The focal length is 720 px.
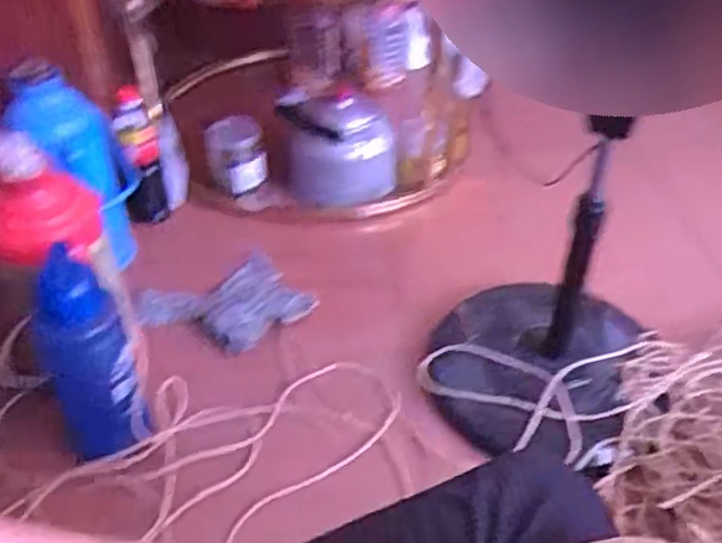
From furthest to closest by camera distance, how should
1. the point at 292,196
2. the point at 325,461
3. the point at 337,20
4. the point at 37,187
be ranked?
the point at 337,20 > the point at 292,196 > the point at 325,461 > the point at 37,187

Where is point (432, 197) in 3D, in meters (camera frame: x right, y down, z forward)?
(0.141, -0.145, 1.398)

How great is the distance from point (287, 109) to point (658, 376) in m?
0.78

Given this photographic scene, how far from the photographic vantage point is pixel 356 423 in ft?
3.42

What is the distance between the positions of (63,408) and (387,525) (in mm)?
621

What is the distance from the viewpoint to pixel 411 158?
1394 millimetres

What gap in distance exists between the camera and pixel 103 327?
2.827ft

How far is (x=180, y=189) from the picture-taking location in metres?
1.34

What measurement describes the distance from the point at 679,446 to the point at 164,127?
38.78 inches

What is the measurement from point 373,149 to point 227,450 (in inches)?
23.37

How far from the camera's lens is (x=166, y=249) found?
139.0cm

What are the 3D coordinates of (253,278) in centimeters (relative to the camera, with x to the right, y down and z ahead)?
(-17.9, 1.1, 119.7)

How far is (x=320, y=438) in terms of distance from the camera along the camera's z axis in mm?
1029

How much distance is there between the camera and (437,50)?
122.2 centimetres

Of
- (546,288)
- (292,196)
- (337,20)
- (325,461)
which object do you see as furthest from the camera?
(337,20)

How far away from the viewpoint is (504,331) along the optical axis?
1.14 meters

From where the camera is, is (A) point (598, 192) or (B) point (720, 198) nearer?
(A) point (598, 192)

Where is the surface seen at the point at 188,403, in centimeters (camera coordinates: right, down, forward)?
(-24.7, 18.9, 104.7)

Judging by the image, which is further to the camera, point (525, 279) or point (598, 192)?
point (525, 279)

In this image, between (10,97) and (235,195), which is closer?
(10,97)

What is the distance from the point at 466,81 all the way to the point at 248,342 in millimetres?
607

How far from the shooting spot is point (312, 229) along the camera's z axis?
1.35m

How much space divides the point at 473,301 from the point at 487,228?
179mm
